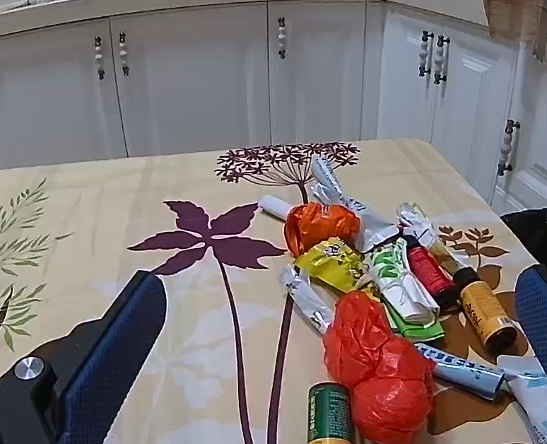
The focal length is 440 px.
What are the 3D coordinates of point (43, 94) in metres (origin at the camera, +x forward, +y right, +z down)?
(1.069, -0.666, -0.328)

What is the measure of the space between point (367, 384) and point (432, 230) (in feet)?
0.577

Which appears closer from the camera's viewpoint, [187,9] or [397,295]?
[397,295]

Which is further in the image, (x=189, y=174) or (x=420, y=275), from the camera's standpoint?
(x=189, y=174)

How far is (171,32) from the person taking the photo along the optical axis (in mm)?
1065

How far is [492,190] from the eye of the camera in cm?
83.7

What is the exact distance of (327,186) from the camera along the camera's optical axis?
392 mm

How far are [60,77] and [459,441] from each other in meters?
1.213

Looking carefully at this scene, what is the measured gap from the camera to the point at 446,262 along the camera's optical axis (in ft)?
1.043

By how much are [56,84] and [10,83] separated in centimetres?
14.8

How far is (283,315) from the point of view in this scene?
1.007ft

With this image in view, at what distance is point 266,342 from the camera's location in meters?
0.288

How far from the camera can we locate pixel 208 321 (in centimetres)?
30.6

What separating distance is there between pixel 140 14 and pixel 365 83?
705mm

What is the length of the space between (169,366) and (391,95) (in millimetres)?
1135

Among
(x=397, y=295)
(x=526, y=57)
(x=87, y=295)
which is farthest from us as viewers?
(x=526, y=57)

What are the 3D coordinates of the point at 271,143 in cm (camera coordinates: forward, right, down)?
(131.5, -0.9, -24.0)

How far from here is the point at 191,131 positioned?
1.236m

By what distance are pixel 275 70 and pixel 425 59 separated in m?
0.435

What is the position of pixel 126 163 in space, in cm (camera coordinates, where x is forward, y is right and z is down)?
(51.7, -18.4, -6.7)

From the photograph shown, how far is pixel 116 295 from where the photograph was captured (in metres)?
0.328

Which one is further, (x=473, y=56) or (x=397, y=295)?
(x=473, y=56)

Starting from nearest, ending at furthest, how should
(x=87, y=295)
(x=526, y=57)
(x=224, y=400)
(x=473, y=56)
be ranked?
1. (x=224, y=400)
2. (x=87, y=295)
3. (x=526, y=57)
4. (x=473, y=56)
